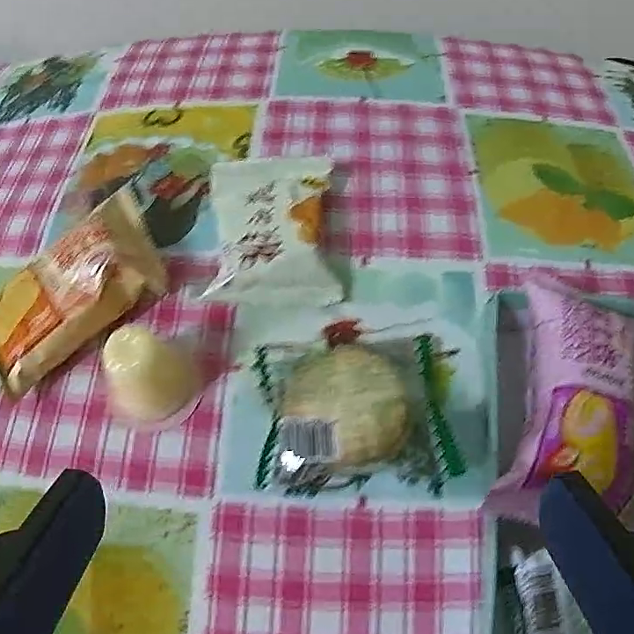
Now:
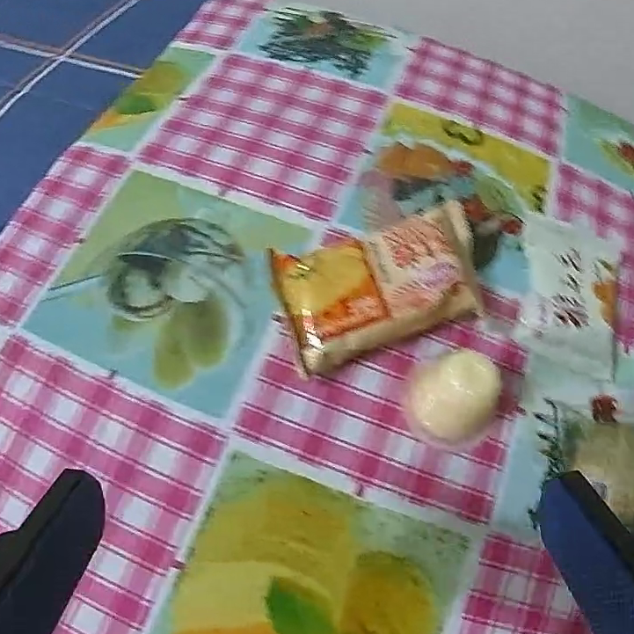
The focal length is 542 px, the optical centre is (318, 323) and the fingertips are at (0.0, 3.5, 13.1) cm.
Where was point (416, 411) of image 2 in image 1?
[118, 400]
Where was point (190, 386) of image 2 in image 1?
out of view
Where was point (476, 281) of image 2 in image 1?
[158, 256]
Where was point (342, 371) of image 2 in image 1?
[54, 382]
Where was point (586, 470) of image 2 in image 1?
[299, 410]
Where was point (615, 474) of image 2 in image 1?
[340, 404]
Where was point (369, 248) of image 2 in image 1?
[39, 265]
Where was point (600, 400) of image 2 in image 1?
[335, 327]
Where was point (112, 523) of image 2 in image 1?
out of view
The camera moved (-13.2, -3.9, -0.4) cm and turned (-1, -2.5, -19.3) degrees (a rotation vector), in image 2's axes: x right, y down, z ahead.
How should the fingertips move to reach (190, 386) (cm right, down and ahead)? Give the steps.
Same point in image 1: out of view, so can't triangulate
Depth ≈ 24.0 cm
Right of the camera = (x - centre x) * depth / focal length = (190 - 318) * 24.0 / 542 = -5.7 cm
Down from the camera = (y - centre y) * depth / focal length = (386 - 323) * 24.0 / 542 = 2.8 cm
Offset = (right, down, depth) - fingertips = (-5.7, 2.8, 24.0) - (0.0, 3.5, 13.1) = (-5.7, -0.7, 10.9) cm
Between the fingers? no
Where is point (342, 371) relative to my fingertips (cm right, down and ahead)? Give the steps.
Same point in image 1: (54, 382)
Lens distortion: too large to triangulate
Depth ≈ 25.2 cm
Right of the camera = (x - centre x) * depth / focal length = (342 - 318) * 25.2 / 542 = 1.1 cm
Down from the camera = (y - centre y) * depth / focal length = (371 - 323) * 25.2 / 542 = 2.2 cm
Offset = (right, down, depth) - fingertips = (1.1, 2.2, 25.2) - (0.0, 3.5, 13.1) = (1.1, -1.3, 12.1) cm
Between the fingers? no
